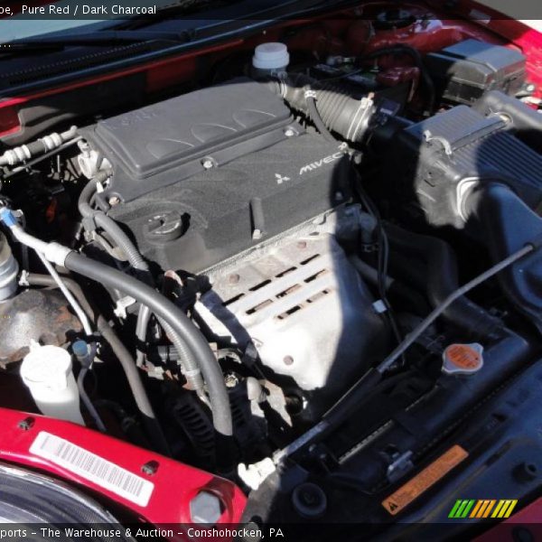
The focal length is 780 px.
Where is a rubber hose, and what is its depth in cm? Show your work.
Position in the image: (182, 330)
Edges: (76, 252), (229, 460)
Size in the image = √((229 - 76)² + (460 - 252)²) = 258 px
Actual size ≈ 34.9 cm
Distance = focal length · actual size / size in the image = 780 · 34.9 / 258 = 105.5 cm
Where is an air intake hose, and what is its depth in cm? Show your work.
Position in the image: (329, 106)
Edges: (271, 81), (370, 126)
Size in the image = √((370 - 271)² + (126 - 81)²) = 109 px
Actual size ≈ 20.8 cm
Distance = focal length · actual size / size in the image = 780 · 20.8 / 109 = 148.8 cm
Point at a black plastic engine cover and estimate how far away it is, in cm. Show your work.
Position in the image: (238, 203)
Edges: (135, 239), (348, 162)
Size in the image = √((348 - 135)² + (239 - 162)²) = 226 px
Actual size ≈ 36.5 cm
Distance = focal length · actual size / size in the image = 780 · 36.5 / 226 = 126.0 cm
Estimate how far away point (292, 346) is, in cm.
119.7
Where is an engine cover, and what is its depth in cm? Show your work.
Position in the image: (216, 173)
Edges: (111, 181), (348, 164)
Size in the image = √((348 - 111)² + (181 - 164)²) = 238 px
Actual size ≈ 38.9 cm
Distance = focal length · actual size / size in the image = 780 · 38.9 / 238 = 127.5 cm
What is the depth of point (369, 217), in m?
1.356
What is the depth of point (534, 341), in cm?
114.9
